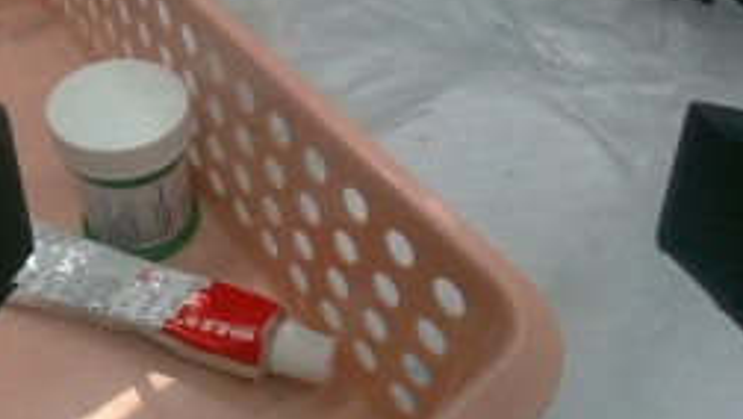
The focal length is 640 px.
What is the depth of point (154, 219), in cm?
20.0
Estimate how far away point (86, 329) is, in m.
0.195
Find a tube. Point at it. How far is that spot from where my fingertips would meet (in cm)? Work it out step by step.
Where the fingertips would meet: pixel (341, 138), depth: about 10.8 cm
Tube: pixel (84, 281), depth: about 19.0 cm
Forward = object depth - fingertip depth = 19.0 - 10.8 = 8.2 cm
Right of the fingertips: about -7.3 cm
Down from the fingertips: about 3.9 cm
Straight-line distance = sqrt(forward^2 + right^2 + down^2) = sqrt(8.2^2 + (-7.3)^2 + 3.9^2) = 11.7 cm
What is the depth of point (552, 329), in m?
0.115
